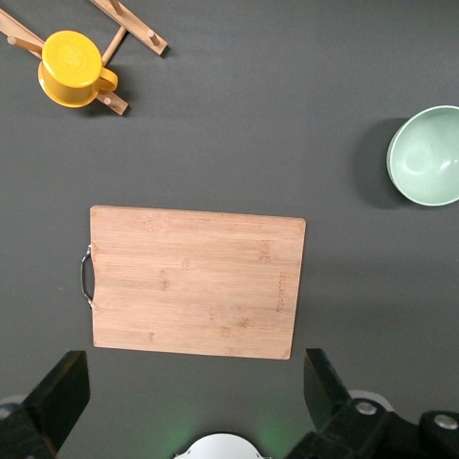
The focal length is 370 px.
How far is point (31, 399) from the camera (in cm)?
11.6
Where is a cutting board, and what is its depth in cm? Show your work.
Pixel: (191, 282)
Edges: (94, 275), (298, 289)
Size in pixels = √((298 − 94)² + (289 − 275)²) = 204 px
Physical size ≈ 32.8 cm
Depth = focal length × physical size ÷ size in pixels = 370 × 32.8 ÷ 204 = 59.5 cm
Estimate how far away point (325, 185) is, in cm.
56.8
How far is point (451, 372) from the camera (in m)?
0.633
